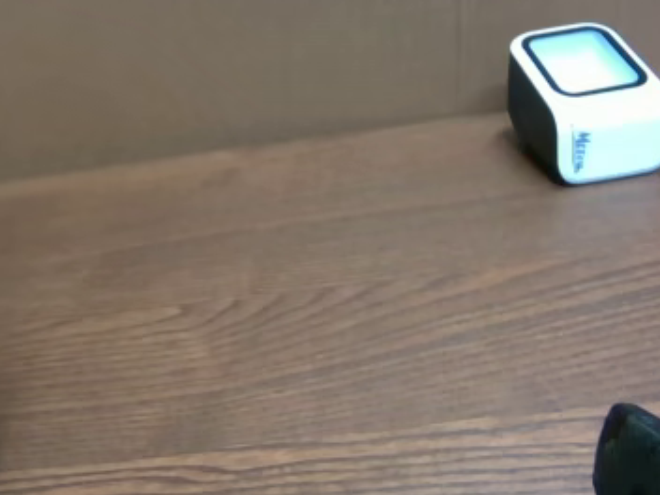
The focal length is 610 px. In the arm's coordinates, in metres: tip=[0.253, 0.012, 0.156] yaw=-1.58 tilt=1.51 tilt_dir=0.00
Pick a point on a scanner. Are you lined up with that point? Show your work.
Scanner: pixel (587, 107)
Where the gripper would land, going straight down: below the picture
Offset right in the picture ≈ 0.223 m
Offset up in the picture ≈ 0.358 m
Picture right, in the arm's axes = (cos(yaw), sin(yaw)) = (cos(-1.58), sin(-1.58)) = (-0.009, -1.000)
Picture up, in the arm's axes = (-sin(yaw), cos(yaw)) = (1.000, -0.009)
Move = offset right * picture right + offset up * picture up = 0.223 * (-0.009, -1.000) + 0.358 * (1.000, -0.009) = (0.356, -0.226) m
Target = tip + move = (0.253, 0.012) + (0.356, -0.226) = (0.609, -0.214) m
Distance to move = sqrt(0.356^2 + (-0.226)^2) = 0.422 m
Lined up (within 0.02 m)? 0.422 >= 0.02, so no
